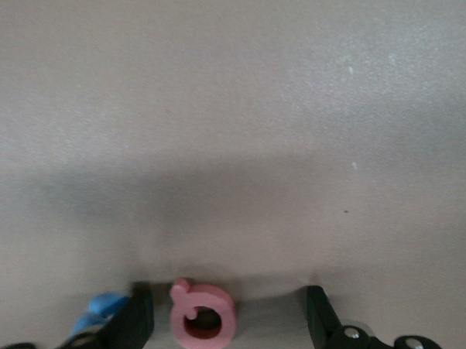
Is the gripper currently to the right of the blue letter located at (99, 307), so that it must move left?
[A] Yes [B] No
A
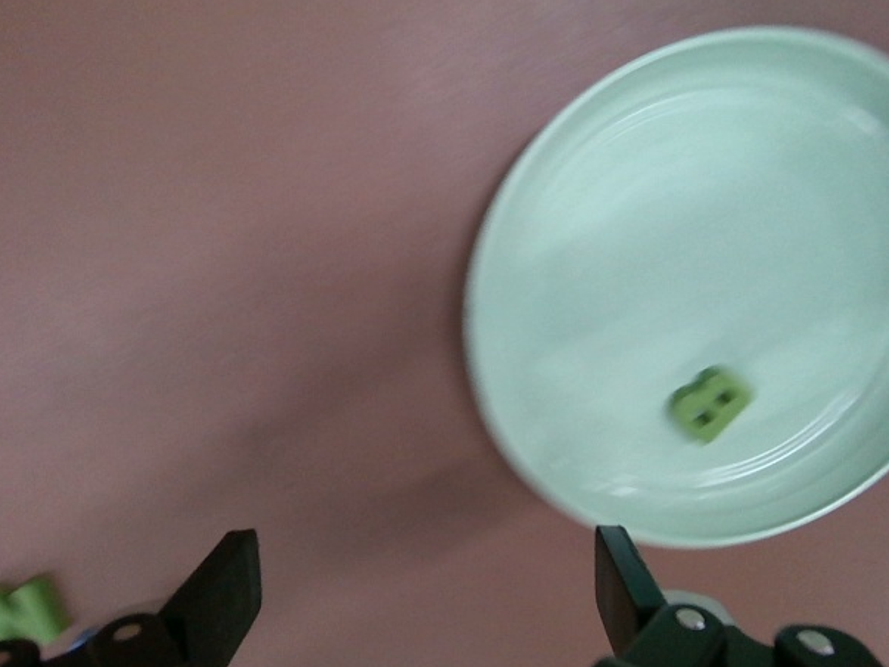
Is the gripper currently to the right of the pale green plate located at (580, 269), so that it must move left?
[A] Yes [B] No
B
